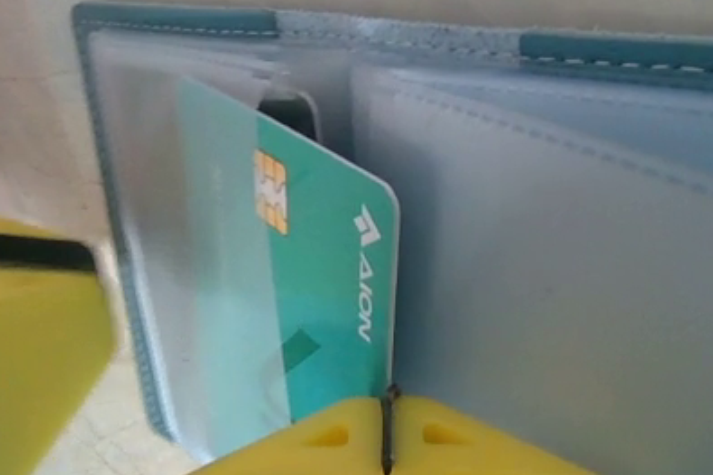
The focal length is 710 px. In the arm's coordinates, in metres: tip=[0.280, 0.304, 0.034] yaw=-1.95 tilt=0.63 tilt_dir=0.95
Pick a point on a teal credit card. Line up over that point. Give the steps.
Teal credit card: pixel (304, 277)
Going straight down, the gripper lands at: (450, 377)
Error right in the picture: about -0.019 m
Error up in the picture: about 0.016 m
Picture right, in the arm's axes = (cos(yaw), sin(yaw)) = (cos(-1.95), sin(-1.95)) = (-0.370, -0.929)
Picture up, in the arm's axes = (-sin(yaw), cos(yaw)) = (0.929, -0.370)
Move = error right * picture right + error up * picture up = -0.019 * (-0.370, -0.929) + 0.016 * (0.929, -0.370) = (0.022, 0.012) m
New position = tip + move = (0.280, 0.304) + (0.022, 0.012) = (0.302, 0.316) m
Length of the move = sqrt(0.022^2 + 0.012^2) = 0.025 m
Lined up to begin with (within 0.02 m)? 0.025 >= 0.02, so no
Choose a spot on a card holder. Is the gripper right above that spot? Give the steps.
Card holder: pixel (620, 277)
Going straight down, the gripper lands at: (450, 377)
Error right in the picture: about 0.023 m
Error up in the picture: about 0.023 m
Picture right, in the arm's axes = (cos(yaw), sin(yaw)) = (cos(-1.95), sin(-1.95)) = (-0.370, -0.929)
Picture up, in the arm's axes = (-sin(yaw), cos(yaw)) = (0.929, -0.370)
Move = error right * picture right + error up * picture up = 0.023 * (-0.370, -0.929) + 0.023 * (0.929, -0.370) = (0.013, -0.030) m
New position = tip + move = (0.280, 0.304) + (0.013, -0.030) = (0.293, 0.274) m
Length of the move = sqrt(0.013^2 + (-0.030)^2) = 0.033 m
Lined up (within 0.02 m)? 0.033 >= 0.02, so no
